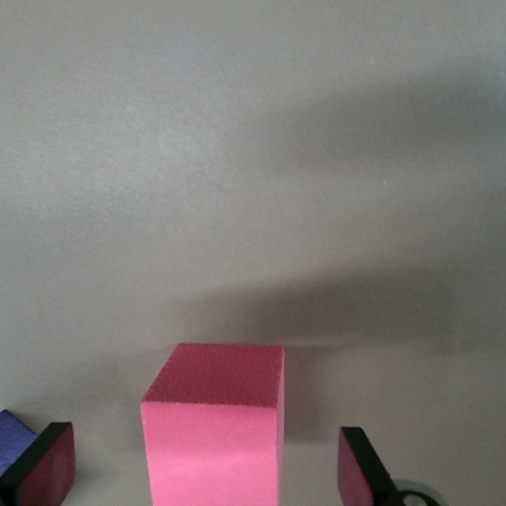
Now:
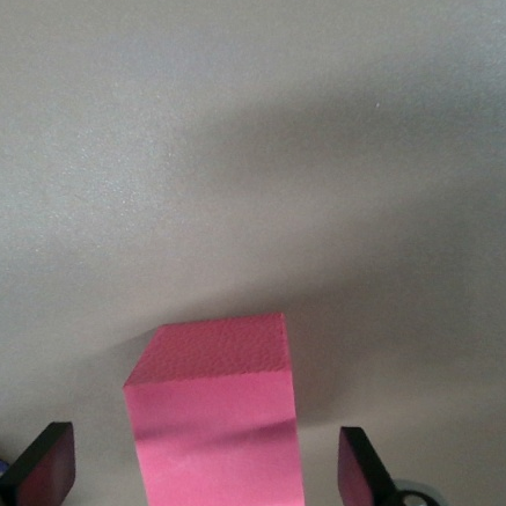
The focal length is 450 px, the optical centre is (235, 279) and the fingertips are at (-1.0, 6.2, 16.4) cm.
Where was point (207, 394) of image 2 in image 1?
[207, 417]
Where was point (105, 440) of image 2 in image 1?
[123, 431]
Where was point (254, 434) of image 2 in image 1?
[242, 454]
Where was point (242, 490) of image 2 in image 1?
[228, 495]
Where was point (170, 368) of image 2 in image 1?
[180, 389]
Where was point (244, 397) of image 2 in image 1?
[237, 424]
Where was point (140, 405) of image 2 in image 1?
[152, 419]
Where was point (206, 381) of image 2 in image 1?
[207, 407]
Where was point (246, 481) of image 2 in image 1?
[231, 488]
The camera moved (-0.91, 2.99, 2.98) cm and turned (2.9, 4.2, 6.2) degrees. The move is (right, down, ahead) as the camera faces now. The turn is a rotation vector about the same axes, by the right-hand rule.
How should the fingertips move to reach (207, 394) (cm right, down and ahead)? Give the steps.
Same point in image 1: (207, 417)
Lens distortion: small
With the camera's turn undone = (207, 417) rotated by (-2.9, -4.2, -6.2) degrees = (190, 447)
Shift in y = 447 - 394 = 53 px
Pixels from centre = 447 - 279 = 168 px
Depth = (focal length * move down - pixels from centre * move ahead) / shift = (450 * 2.99 - 168 * 2.98) / 53 = (1345.5 - 500.64) / 53 = 844.86 / 53 = 15.9 cm
Right of the camera = (x - centre x) * depth / focal length = (207 - 235) * 15.9 / 450 = -1.0 cm
Down from the camera = (y - centre y) * depth / focal length = (394 - 279) * 15.9 / 450 = 4.1 cm
From the fingertips = (right, down, depth) - fingertips = (-1.0, 4.1, 15.9) - (-1.0, 6.2, 16.4) = (0.0, -2.1, -0.5) cm
If I closed now, would that point be between the fingertips? no
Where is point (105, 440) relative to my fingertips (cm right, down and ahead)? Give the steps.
Same point in image 1: (123, 431)
Lens distortion: small
With the camera's turn undone = (123, 431) rotated by (-2.9, -4.2, -6.2) degrees = (104, 474)
Shift in y = 474 - 440 = 34 px
Pixels from centre = 474 - 279 = 195 px
Depth = (focal length * move down - pixels from centre * move ahead) / shift = (450 * 2.99 - 195 * 2.98) / 34 = (1345.5 - 581.1) / 34 = 764.4 / 34 = 22.5 cm
Right of the camera = (x - centre x) * depth / focal length = (105 - 235) * 22.5 / 450 = -6.5 cm
Down from the camera = (y - centre y) * depth / focal length = (440 - 279) * 22.5 / 450 = 8.1 cm
From the fingertips = (right, down, depth) - fingertips = (-6.5, 8.1, 22.5) - (-1.0, 6.2, 16.4) = (-5.5, 1.9, 6.1) cm
If I closed now, would that point be between the fingertips? no
